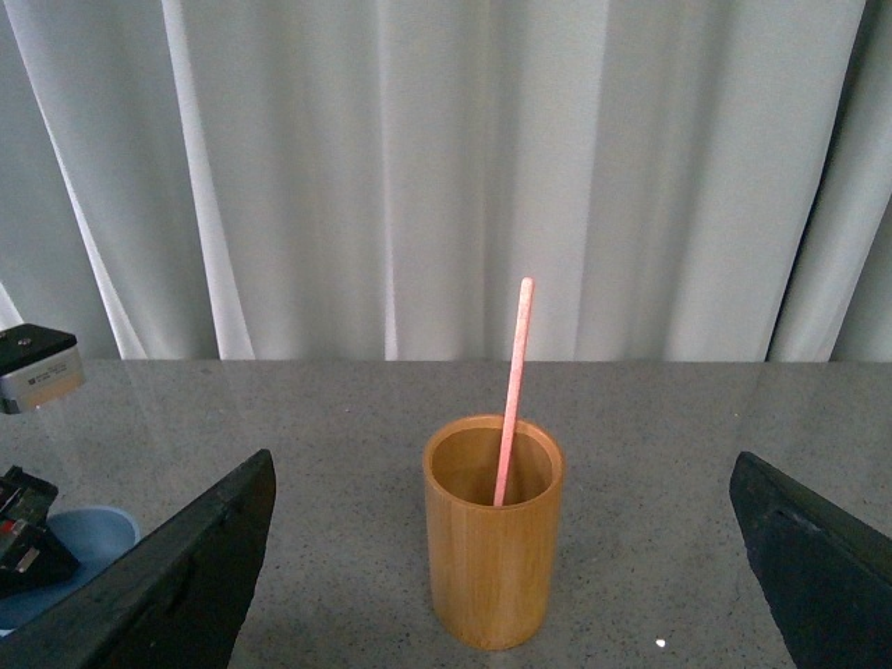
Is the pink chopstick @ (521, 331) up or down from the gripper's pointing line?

Down

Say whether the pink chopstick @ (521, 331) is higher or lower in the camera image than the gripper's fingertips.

Higher

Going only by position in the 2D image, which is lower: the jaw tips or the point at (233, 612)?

The point at (233, 612)

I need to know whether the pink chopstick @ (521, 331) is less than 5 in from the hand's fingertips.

No

